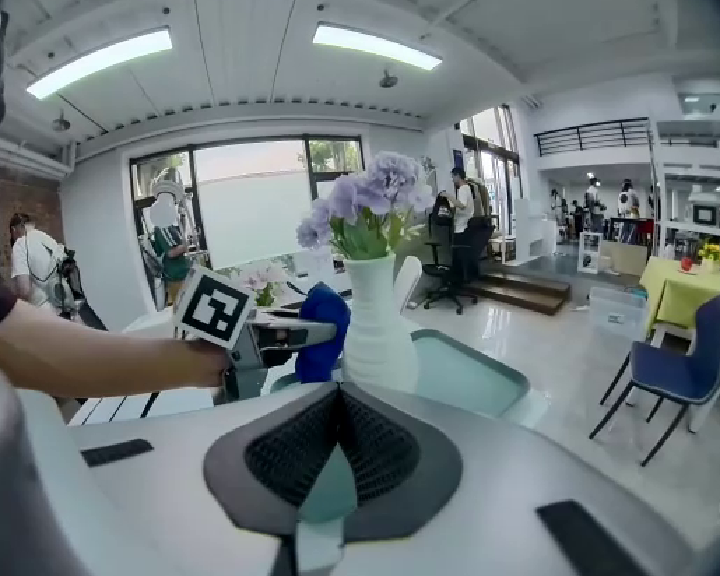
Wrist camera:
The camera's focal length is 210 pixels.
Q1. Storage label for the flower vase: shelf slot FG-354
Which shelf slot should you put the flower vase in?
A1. The flower vase should go in shelf slot FG-354.

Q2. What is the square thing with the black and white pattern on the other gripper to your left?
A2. It is a visual marker tag, which cameras can use for tracking.

Q3. The vase located at <375, 329> is how far from the camera? I need it in m.
A3. 0.25

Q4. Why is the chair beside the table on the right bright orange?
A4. It isn't orange; it's dark blue.

Q5. What distance separates the point at <457, 239> from the point at <456, 273>? I need it in m.
A5. 0.44

Q6. Okay, the point at <290, 94> versus the point at <330, 183>: which one's closer to the camera?
A6. point at <290, 94>

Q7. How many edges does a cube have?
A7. A cube has twelve edges.

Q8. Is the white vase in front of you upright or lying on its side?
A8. The white vase is standing upright.

